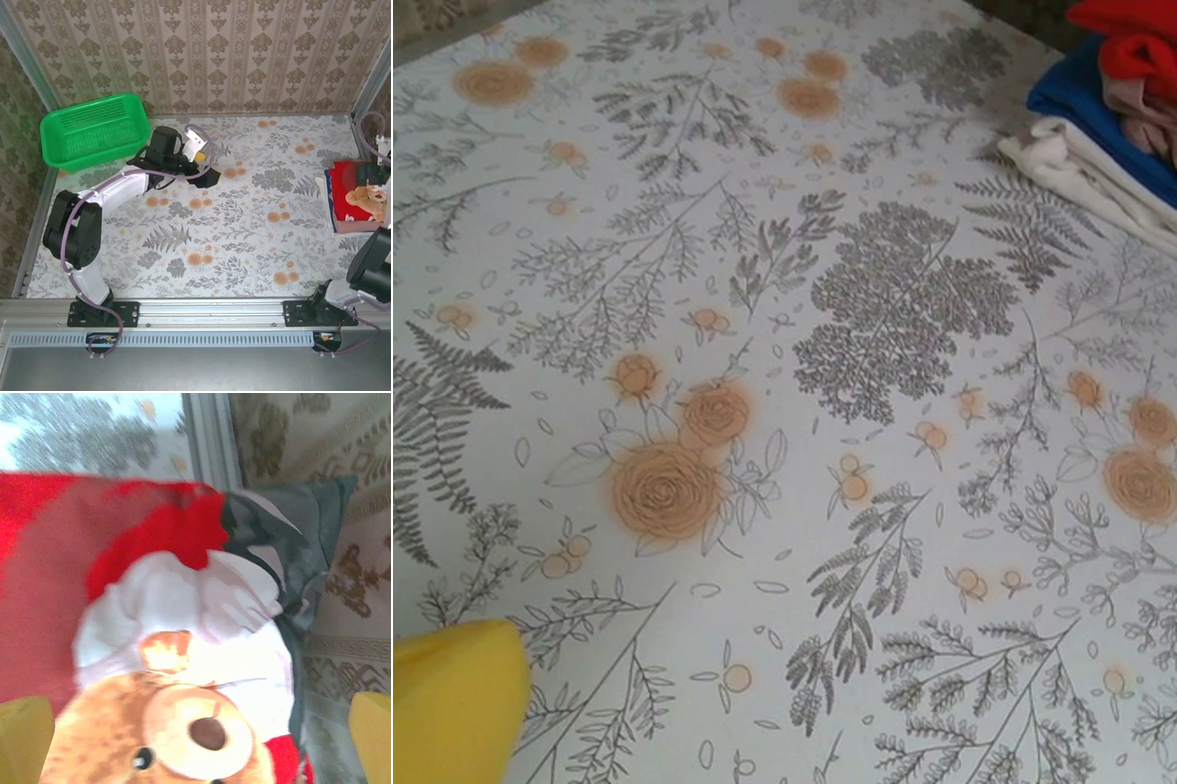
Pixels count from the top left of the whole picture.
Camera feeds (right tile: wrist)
Subtracting the depth of the spot at pixel (522, 441) from that of the spot at pixel (491, 46) gives 13.3cm.
From the lens, the spot at pixel (776, 490) is about 28.5cm away.
The camera is separated from the spot at pixel (840, 139) by 41.9cm.
